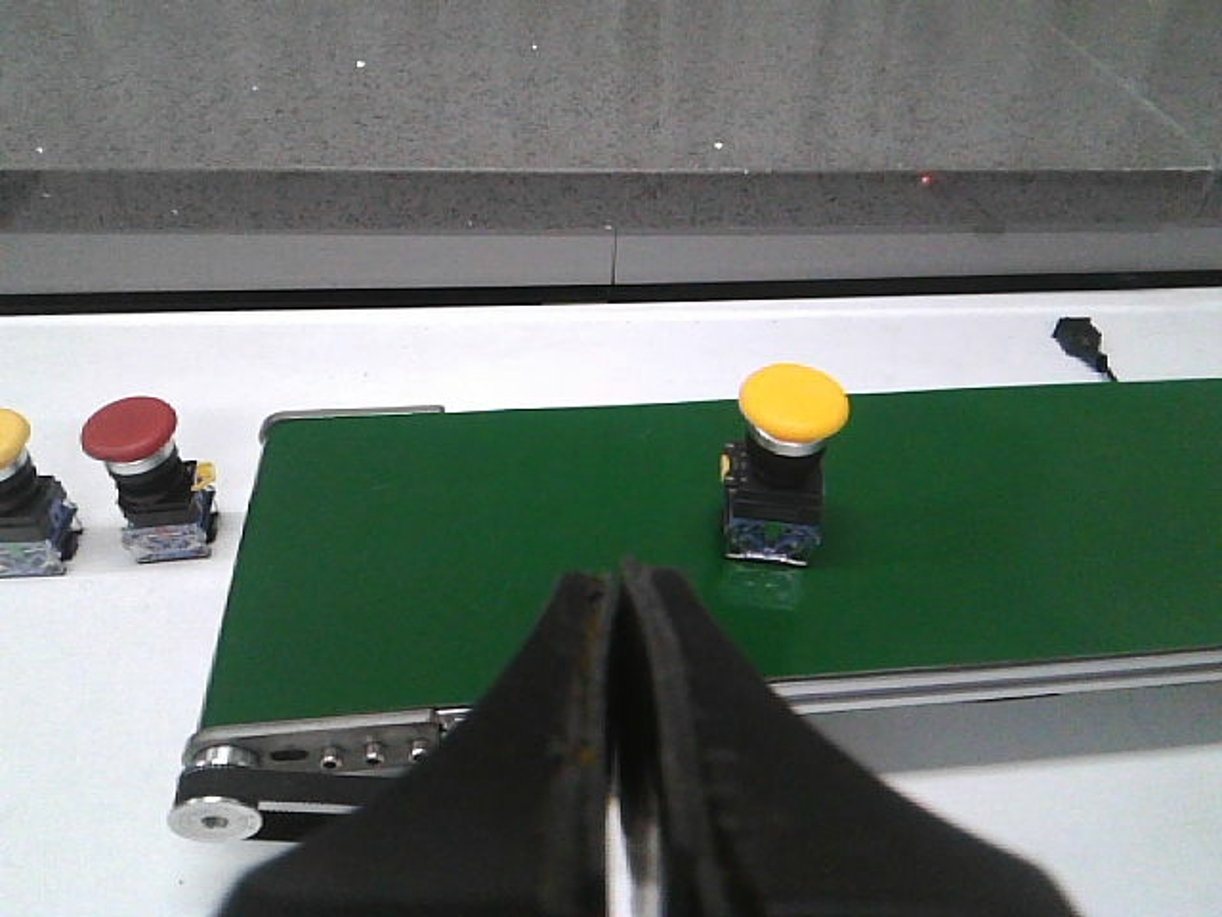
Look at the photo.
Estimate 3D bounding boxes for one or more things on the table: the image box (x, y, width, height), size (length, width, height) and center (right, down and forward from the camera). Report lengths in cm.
1. red-topped black bottle: [80, 397, 138, 165]; [3.9, 3.3, 7.4]; [-20.3, 1.4, 42.6] cm

